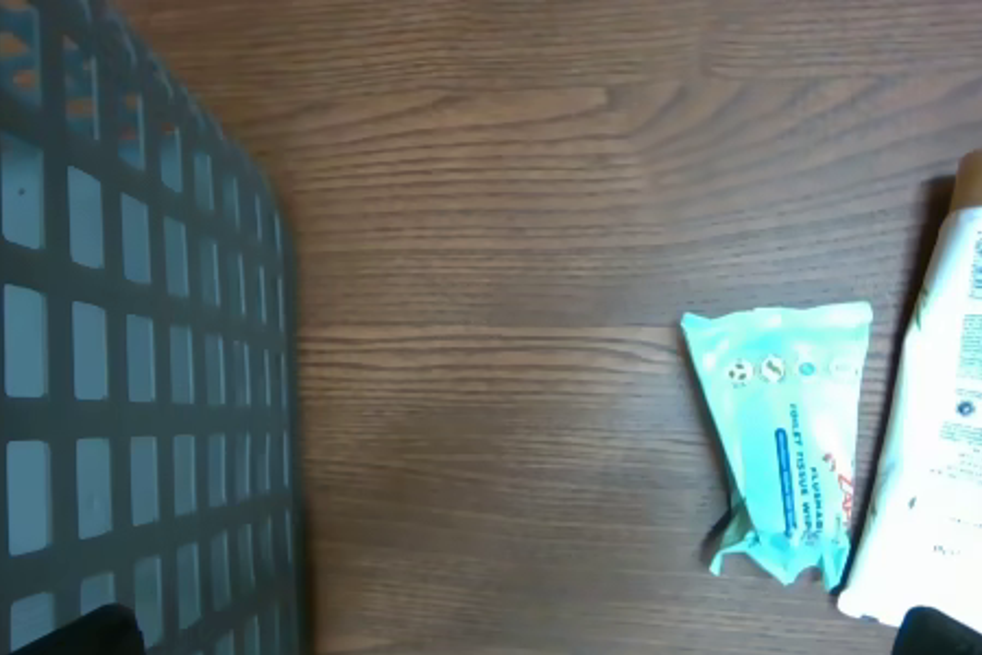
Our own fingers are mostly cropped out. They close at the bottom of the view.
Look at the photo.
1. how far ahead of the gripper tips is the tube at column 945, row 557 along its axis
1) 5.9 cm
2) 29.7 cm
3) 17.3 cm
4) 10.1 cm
3) 17.3 cm
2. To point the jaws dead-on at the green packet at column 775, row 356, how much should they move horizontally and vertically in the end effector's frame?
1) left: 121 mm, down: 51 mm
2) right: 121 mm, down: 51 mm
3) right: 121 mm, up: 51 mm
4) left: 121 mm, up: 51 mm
2) right: 121 mm, down: 51 mm
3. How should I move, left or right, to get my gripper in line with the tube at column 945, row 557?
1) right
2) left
1) right
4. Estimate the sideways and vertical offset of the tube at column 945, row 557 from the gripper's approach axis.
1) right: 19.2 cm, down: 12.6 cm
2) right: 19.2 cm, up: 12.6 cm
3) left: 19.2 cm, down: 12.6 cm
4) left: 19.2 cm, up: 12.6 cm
1) right: 19.2 cm, down: 12.6 cm
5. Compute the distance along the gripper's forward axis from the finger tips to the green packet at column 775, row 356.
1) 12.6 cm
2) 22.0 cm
2) 22.0 cm
